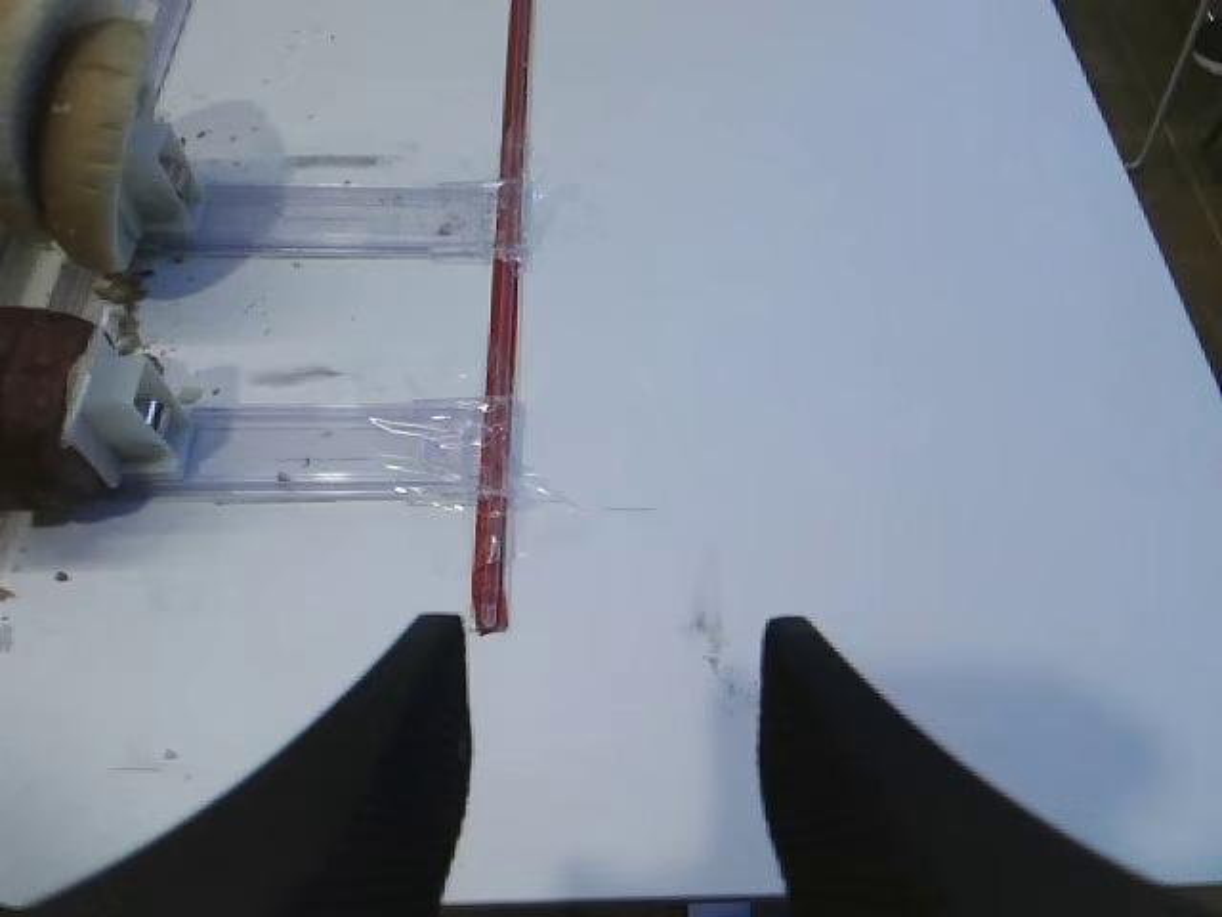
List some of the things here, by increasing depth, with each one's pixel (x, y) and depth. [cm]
1. brown cylindrical object: [41, 350], 28.0 cm
2. beige round object: [31, 31], 28.5 cm
3. beige round object: [96, 85], 29.7 cm
4. red wooden stick: [489, 598], 30.2 cm
5. clear plastic strip: [415, 451], 32.8 cm
6. clear plastic strip: [447, 220], 38.4 cm

